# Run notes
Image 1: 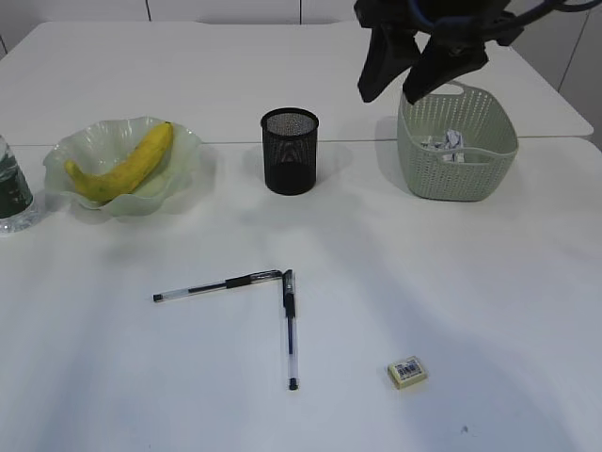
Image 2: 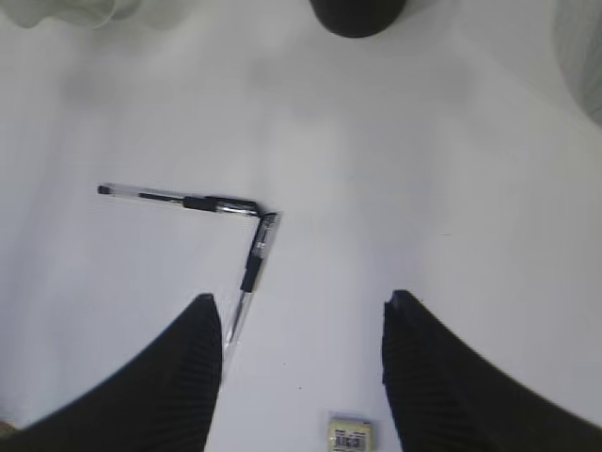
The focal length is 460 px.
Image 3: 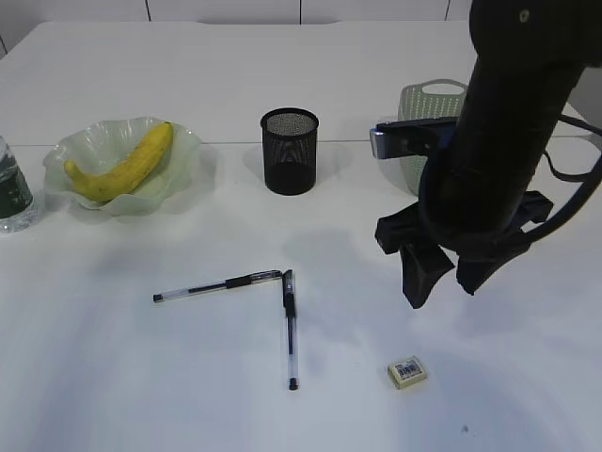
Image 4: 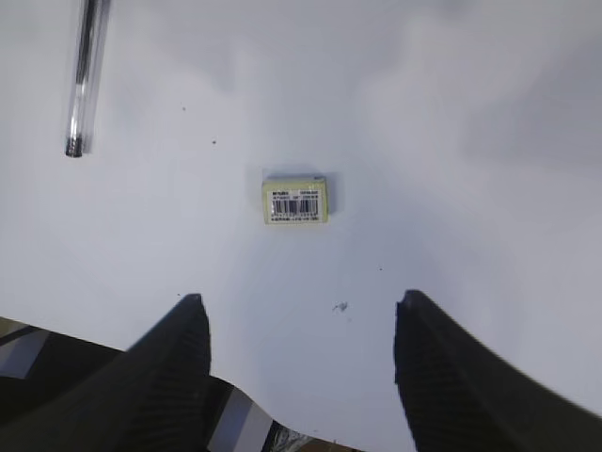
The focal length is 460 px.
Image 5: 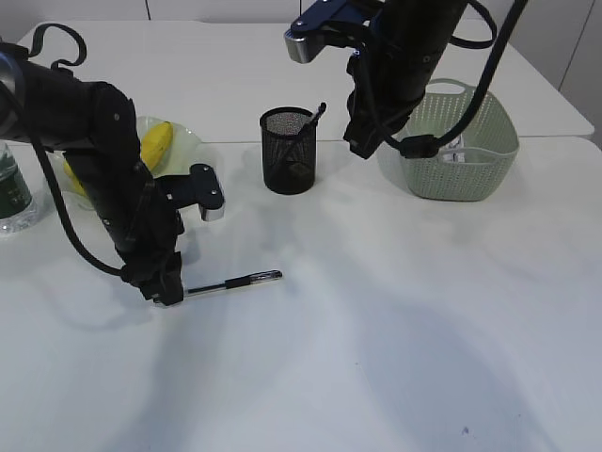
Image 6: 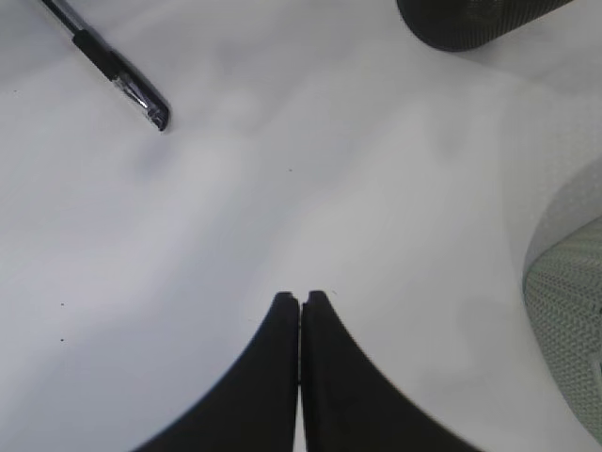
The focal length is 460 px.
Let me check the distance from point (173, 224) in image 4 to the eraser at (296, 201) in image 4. 7.3 centimetres.
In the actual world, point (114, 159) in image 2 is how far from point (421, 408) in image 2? 39.3 centimetres.
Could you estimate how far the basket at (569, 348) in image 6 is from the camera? 26.7 centimetres.
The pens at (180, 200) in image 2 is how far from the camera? 40.0 centimetres.
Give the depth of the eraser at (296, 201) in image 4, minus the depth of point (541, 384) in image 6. -9.6 centimetres.
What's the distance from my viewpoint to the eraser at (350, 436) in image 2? 34.7 centimetres.
